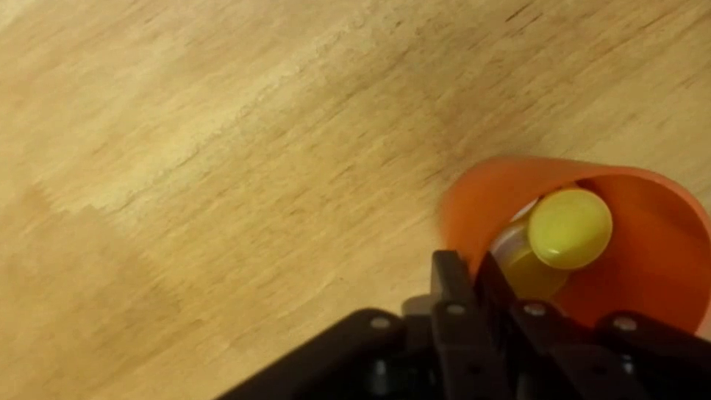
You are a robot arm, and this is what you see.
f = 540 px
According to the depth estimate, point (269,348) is 26 cm from the camera.
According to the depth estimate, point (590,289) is 20 cm from the camera.
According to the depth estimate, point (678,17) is 22 cm from the camera.
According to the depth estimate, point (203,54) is 23 cm from the camera.
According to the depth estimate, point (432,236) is 24 cm from the camera.
